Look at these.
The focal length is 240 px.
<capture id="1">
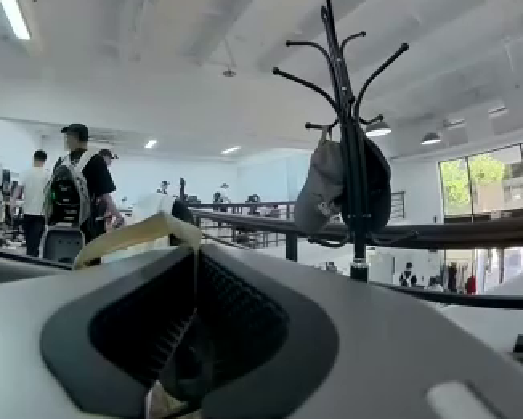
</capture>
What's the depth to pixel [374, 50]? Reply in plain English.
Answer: About 3.58 m from the camera.
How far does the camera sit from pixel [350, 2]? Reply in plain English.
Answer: That's 2.53 m.
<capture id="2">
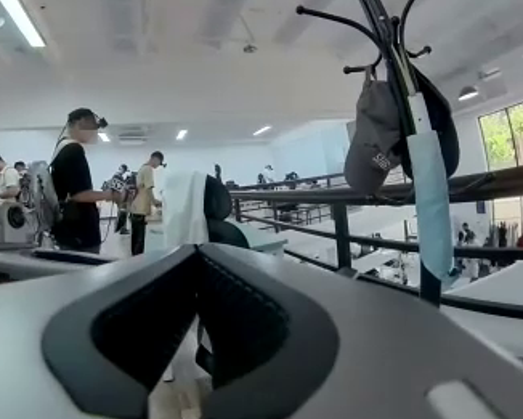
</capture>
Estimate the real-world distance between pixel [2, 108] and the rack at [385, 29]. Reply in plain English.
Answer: I'd say 4.64 m.
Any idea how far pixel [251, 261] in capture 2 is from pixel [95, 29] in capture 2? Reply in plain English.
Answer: About 3.77 m, straight-line.
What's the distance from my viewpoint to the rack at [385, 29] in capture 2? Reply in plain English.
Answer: Estimated at 0.45 m.
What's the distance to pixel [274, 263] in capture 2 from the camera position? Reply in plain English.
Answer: Looks like 0.10 m.
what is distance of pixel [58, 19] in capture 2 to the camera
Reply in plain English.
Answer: Its depth is about 1.69 m.
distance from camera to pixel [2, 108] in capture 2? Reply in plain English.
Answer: Its depth is about 2.17 m.
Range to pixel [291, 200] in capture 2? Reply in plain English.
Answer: That's 1.49 m.
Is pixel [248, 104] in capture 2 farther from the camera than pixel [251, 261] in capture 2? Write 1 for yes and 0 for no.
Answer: 1
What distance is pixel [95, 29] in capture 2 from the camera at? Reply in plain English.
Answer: Approximately 2.12 m.
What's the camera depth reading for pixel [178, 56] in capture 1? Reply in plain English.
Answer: Its depth is about 3.28 m.
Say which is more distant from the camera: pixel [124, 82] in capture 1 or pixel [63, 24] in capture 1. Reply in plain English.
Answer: Pixel [124, 82] in capture 1 is the more distant one.
